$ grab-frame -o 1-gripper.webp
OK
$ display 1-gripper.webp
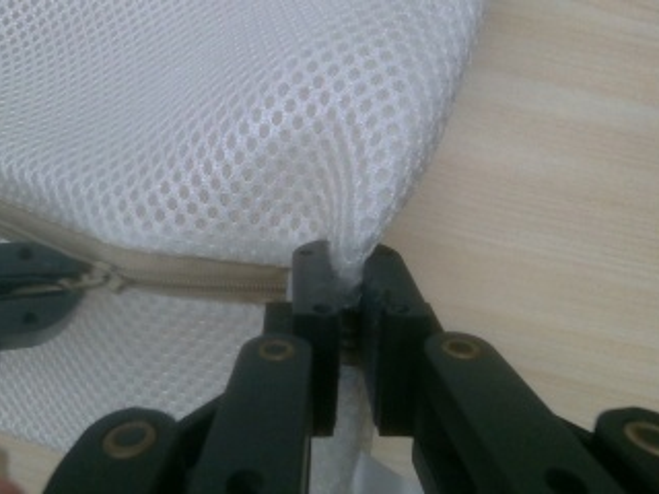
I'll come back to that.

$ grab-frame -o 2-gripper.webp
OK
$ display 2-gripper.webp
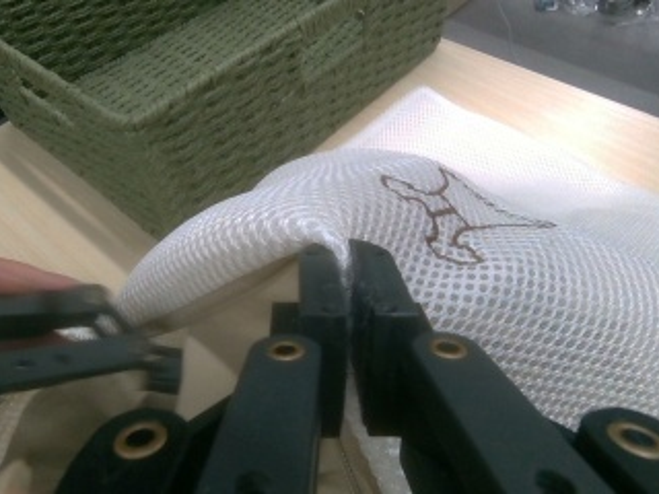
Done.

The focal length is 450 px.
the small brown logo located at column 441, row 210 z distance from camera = 6.6 in
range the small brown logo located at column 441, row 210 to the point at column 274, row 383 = 4.8 in
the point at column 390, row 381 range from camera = 3.1 in
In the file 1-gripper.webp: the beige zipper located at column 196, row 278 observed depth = 4.6 in
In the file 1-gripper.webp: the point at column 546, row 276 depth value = 6.6 in
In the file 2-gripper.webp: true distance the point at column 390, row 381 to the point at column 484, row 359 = 0.7 in
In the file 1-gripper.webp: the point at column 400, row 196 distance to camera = 3.8 in
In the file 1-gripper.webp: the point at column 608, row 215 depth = 6.6 in
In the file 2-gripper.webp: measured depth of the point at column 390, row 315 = 3.1 in
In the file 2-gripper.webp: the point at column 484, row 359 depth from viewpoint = 2.7 in
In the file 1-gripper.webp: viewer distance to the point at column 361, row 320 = 3.7 in
